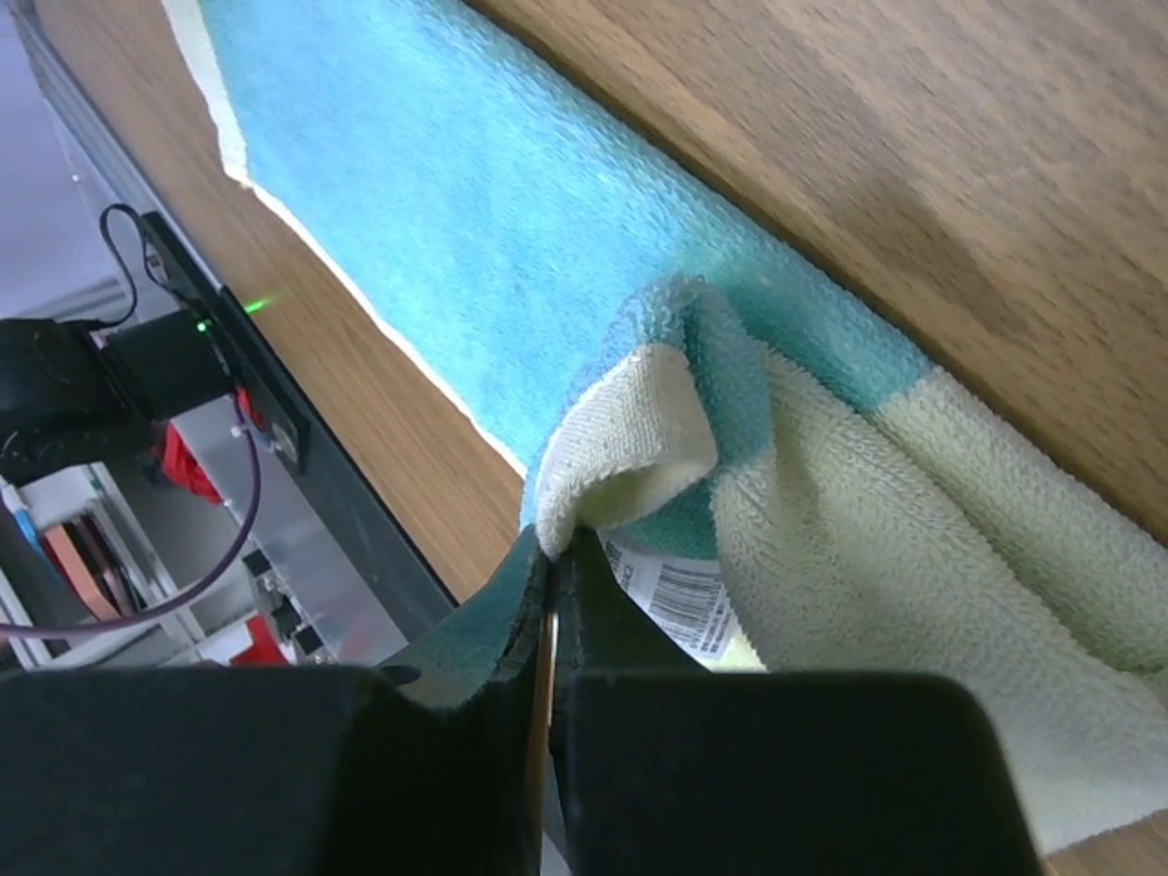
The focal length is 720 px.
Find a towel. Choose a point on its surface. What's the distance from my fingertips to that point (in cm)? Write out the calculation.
Where the fingertips would meet: pixel (562, 537), depth ≈ 14.9 cm
Towel: pixel (809, 502), depth ≈ 12.6 cm
Forward = object depth − fingertip depth = 12.6 − 14.9 = -2.3 cm
Right of the fingertips ≈ 4.4 cm
Down from the fingertips ≈ -0.9 cm
Straight-line distance = √(forward² + right² + down²) = √((-2.3)² + 4.4² + (-0.9)²) = 5.0 cm
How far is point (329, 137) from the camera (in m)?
0.22
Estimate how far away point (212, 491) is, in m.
2.17
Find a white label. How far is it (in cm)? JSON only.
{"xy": [679, 592], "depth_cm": 15.3}
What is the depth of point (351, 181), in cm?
22.7
